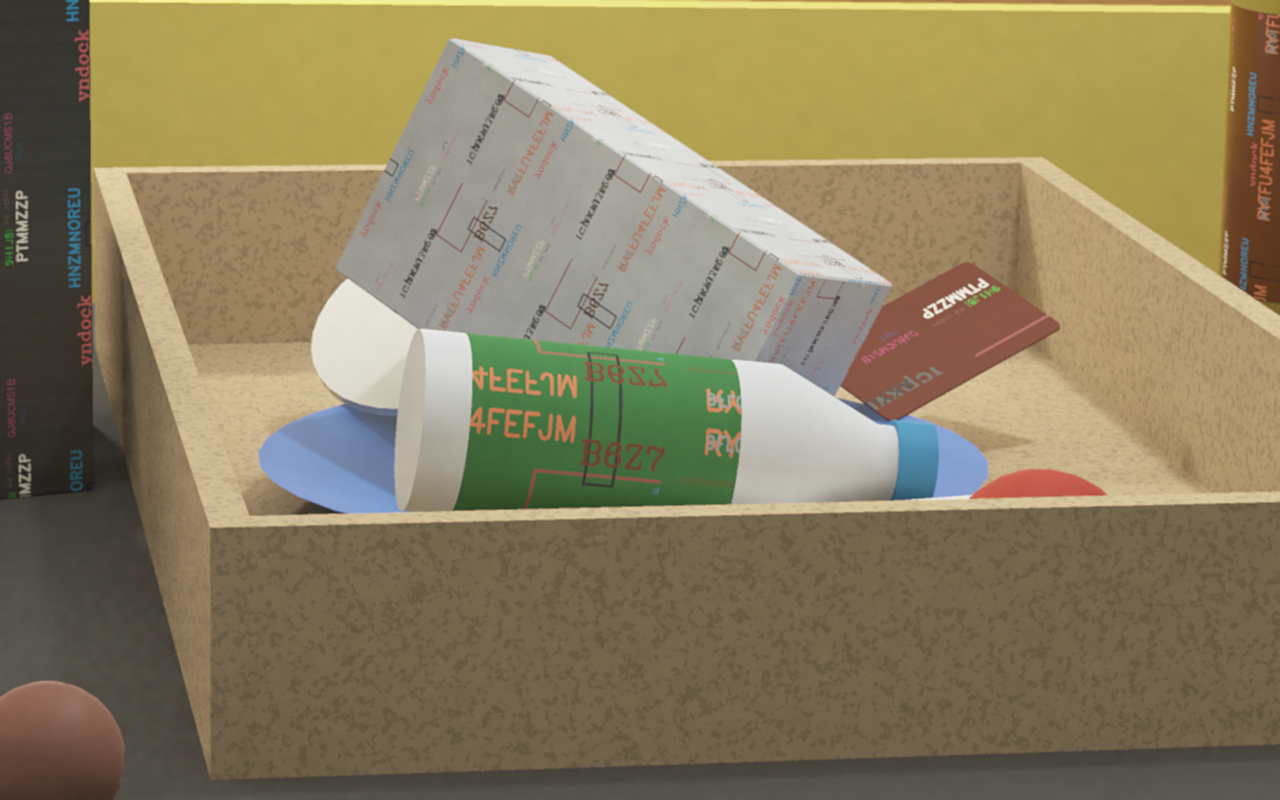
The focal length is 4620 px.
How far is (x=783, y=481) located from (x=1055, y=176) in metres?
0.462

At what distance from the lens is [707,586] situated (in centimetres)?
134.5

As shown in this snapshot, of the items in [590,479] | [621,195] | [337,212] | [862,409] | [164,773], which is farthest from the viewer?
[337,212]

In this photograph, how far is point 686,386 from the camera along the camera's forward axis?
148.5 cm

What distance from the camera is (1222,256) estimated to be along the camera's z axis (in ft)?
6.122

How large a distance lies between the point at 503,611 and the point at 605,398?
15.6cm

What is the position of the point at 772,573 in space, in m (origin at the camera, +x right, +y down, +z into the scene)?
(0.039, 0.051, 1.348)

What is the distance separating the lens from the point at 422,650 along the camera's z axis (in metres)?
1.335

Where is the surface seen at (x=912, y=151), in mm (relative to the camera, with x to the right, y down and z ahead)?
(123, -112, 2082)

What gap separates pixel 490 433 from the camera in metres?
1.466

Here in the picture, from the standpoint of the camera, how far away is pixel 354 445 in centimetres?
167.2

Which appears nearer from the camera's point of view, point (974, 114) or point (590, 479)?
point (590, 479)

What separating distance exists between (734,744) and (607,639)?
51 millimetres

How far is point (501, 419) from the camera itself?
146.7 centimetres

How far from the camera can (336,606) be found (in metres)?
1.327

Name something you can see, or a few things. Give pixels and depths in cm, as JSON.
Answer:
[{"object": "card", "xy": [941, 340], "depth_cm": 173.6}, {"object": "box", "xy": [593, 230], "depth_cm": 158.8}]

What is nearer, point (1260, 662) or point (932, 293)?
point (1260, 662)

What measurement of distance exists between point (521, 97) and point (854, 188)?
0.356 metres
